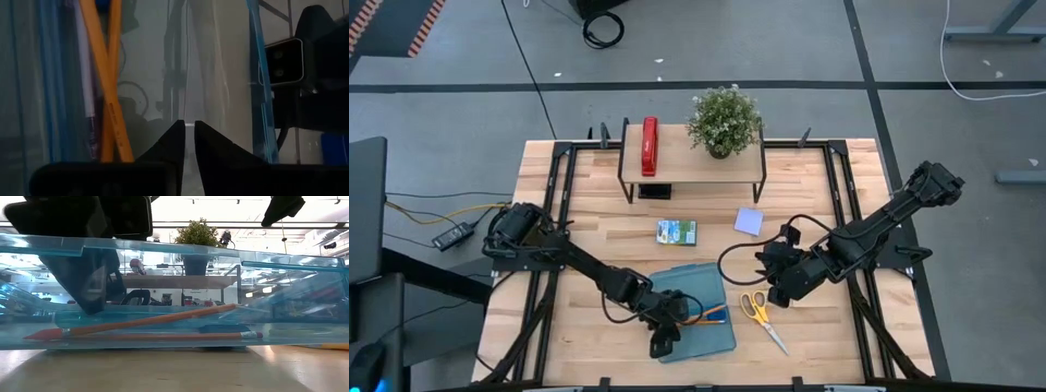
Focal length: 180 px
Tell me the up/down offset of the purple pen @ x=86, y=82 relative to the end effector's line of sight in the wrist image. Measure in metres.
Target offset 0.029 m up.
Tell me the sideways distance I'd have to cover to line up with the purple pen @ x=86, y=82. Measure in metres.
Something like 0.064 m to the left.
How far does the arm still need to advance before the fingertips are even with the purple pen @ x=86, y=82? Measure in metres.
Still 0.007 m.
